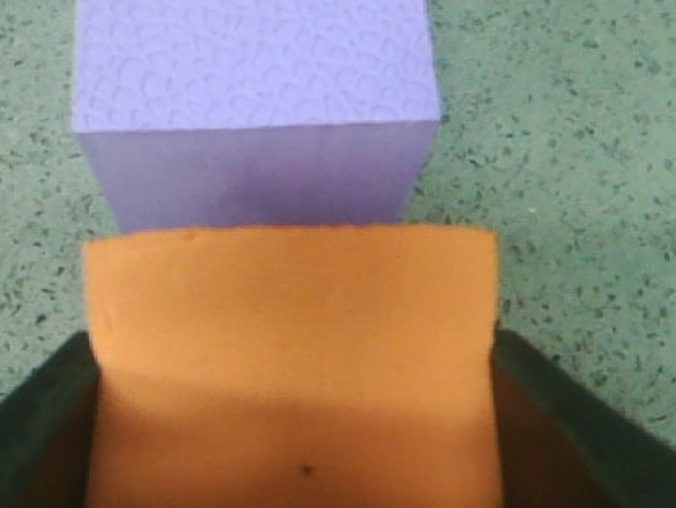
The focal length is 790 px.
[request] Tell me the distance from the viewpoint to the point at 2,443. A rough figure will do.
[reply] about 3 inches
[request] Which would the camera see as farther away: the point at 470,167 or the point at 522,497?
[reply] the point at 470,167
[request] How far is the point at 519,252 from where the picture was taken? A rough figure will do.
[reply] about 7 inches
